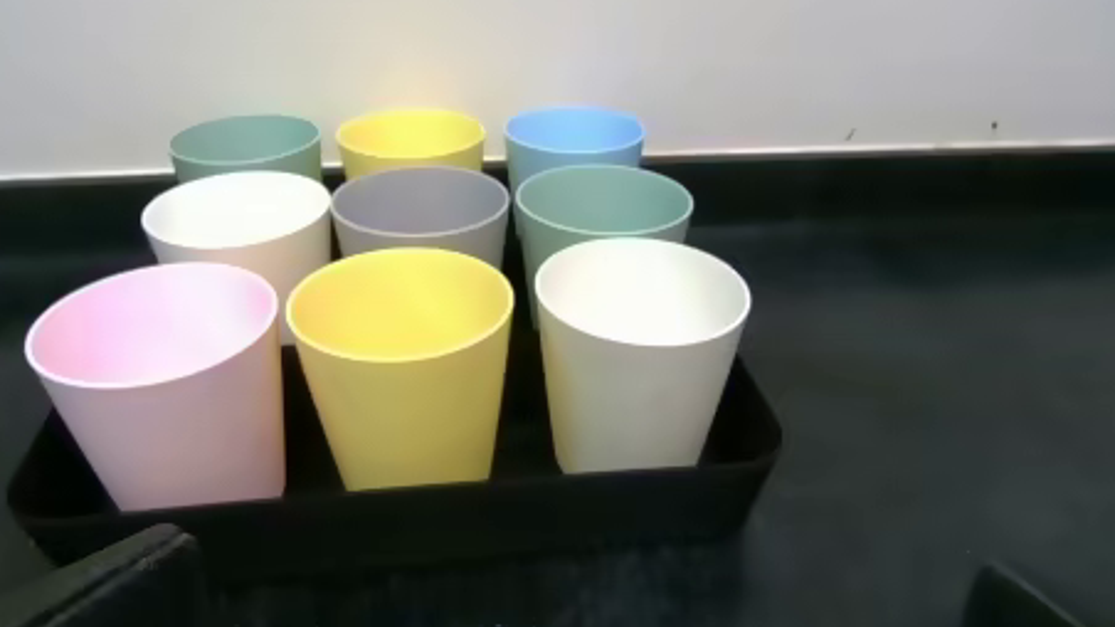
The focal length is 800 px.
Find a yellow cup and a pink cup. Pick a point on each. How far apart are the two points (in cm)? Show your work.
Yellow cup: at (400, 309), depth ~ 33.2 cm
Pink cup: at (154, 346), depth ~ 31.2 cm
Offset across the image ~ 9.4 cm
Depth offset = 33.2 - 31.2 = 2.0 cm
Total distance = sqrt(offset across the image**2 + depth offset**2) = sqrt(9.4**2 + 2.0**2) = 9.6 cm
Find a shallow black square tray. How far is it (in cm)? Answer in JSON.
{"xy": [329, 529], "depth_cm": 27.8}
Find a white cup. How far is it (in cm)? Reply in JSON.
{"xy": [642, 302], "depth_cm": 34.6}
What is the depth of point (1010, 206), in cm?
57.3
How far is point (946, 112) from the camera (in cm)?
54.3
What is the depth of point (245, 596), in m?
0.285
